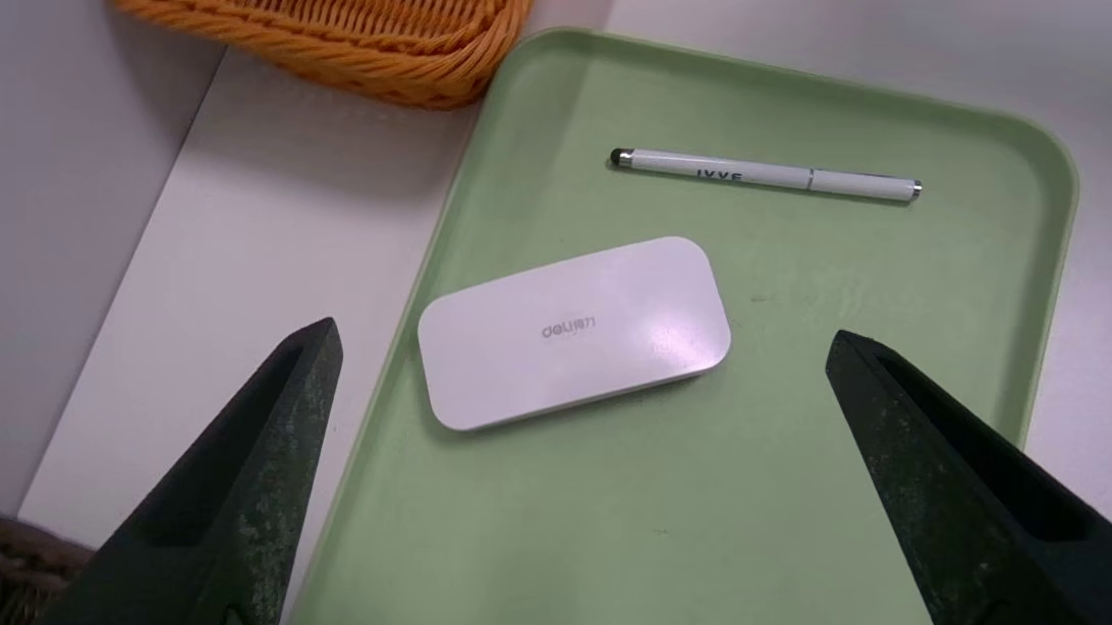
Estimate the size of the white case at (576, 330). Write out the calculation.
Actual size ~ 12.9 cm
Edge pixels: (425, 368), (718, 295)
Size in pixels = sqrt((718 - 425)**2 + (368 - 295)**2) = 302 px
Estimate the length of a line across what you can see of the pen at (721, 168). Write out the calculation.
Actual size ~ 13.9 cm
Edge pixels: (610, 156), (921, 191)
Size in pixels = sqrt((921 - 610)**2 + (191 - 156)**2) = 313 px
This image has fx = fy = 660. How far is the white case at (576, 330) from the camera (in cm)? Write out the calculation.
Distance from the camera = focal length * actual size / size in pixels = 660 * 12.9 / 302 = 28.2 cm
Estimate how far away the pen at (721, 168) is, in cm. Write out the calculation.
Distance from the camera = focal length * actual size / size in pixels = 660 * 13.9 / 313 = 29.3 cm
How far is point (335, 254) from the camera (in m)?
0.339
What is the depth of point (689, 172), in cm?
30.9
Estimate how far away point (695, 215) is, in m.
0.308
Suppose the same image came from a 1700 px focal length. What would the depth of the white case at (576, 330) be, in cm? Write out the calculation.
Distance from the camera = focal length * actual size / size in pixels = 1700 * 12.9 / 302 = 72.6 cm
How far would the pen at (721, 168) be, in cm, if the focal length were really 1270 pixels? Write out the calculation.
Distance from the camera = focal length * actual size / size in pixels = 1270 * 13.9 / 313 = 56.4 cm
